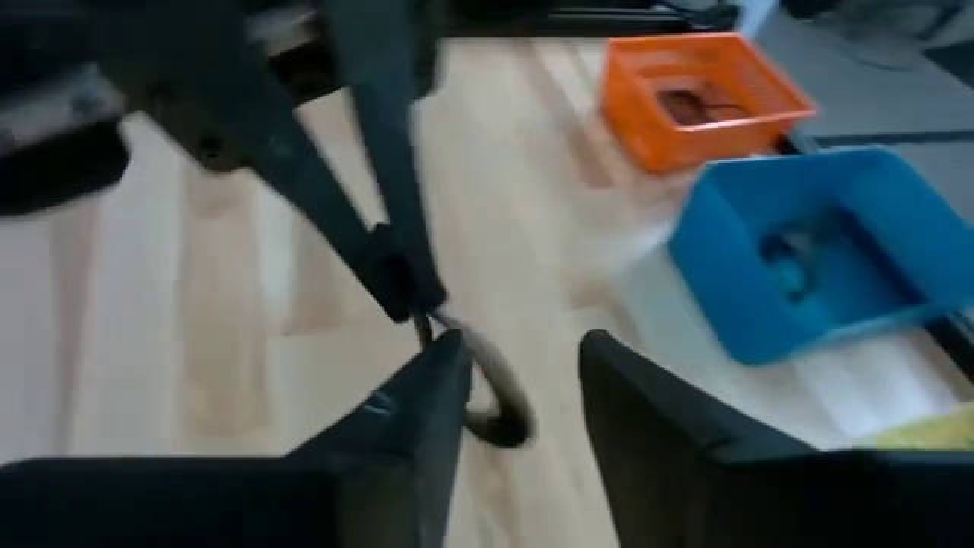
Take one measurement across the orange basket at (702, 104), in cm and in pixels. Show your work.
True size ~ 16.4 cm
Opposite edges: (601, 107), (803, 95)
Size in the image = sqrt((803 - 601)**2 + (107 - 95)**2) = 202 px
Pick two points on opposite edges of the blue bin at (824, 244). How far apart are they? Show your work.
True size ~ 19.2 cm
Opposite edges: (684, 278), (950, 207)
Size in the image = sqrt((950 - 684)**2 + (278 - 207)**2) = 275 px
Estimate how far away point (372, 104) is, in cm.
10.5
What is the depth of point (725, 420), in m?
0.066
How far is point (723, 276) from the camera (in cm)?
30.5
